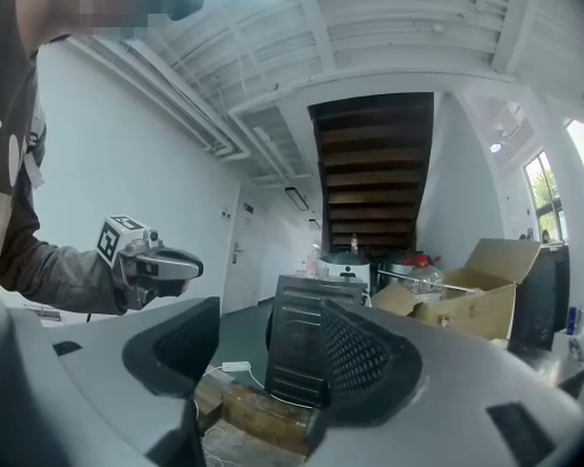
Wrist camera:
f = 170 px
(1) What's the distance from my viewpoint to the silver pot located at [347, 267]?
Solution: Close to 1.637 meters.
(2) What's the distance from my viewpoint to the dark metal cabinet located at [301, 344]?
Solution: Close to 0.943 meters.
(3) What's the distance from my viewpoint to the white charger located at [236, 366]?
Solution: Close to 1.158 meters.
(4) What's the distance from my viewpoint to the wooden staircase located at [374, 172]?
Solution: Close to 1.938 meters.
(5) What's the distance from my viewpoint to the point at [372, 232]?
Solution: Close to 2.485 meters.
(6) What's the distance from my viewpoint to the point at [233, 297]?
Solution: Close to 2.512 meters.
